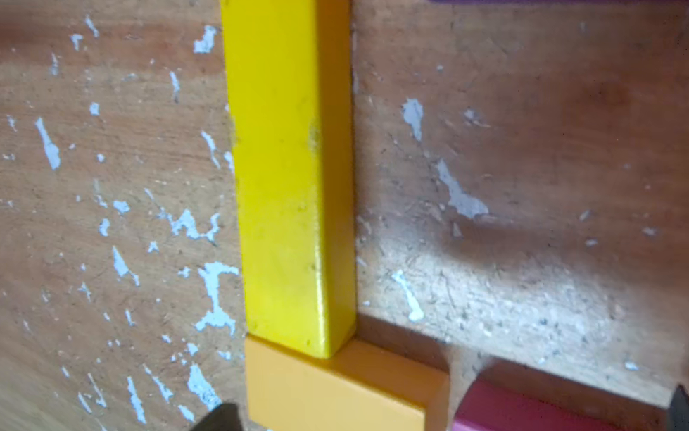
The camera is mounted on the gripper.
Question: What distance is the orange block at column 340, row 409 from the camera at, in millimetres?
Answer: About 139 millimetres.

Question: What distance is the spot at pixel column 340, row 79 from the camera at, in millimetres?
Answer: About 119 millimetres.

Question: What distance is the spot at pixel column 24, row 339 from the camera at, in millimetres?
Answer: About 283 millimetres.

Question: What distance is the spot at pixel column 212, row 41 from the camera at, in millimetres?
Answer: About 150 millimetres.

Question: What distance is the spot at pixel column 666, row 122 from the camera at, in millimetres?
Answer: About 81 millimetres.

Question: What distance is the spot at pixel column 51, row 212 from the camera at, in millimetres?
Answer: About 233 millimetres.

